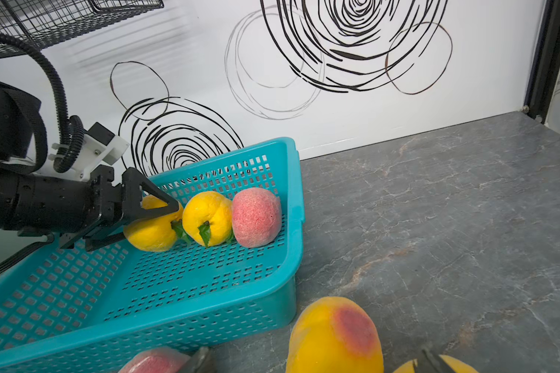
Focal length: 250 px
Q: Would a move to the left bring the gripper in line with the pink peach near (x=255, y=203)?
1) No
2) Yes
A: 2
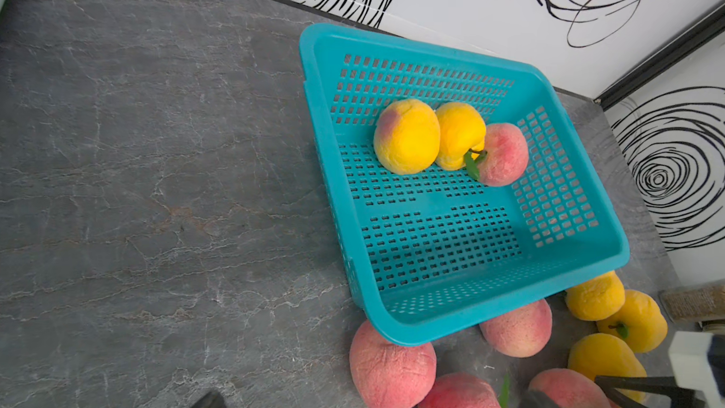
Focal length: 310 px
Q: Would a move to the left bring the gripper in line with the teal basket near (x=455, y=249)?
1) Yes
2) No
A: 2
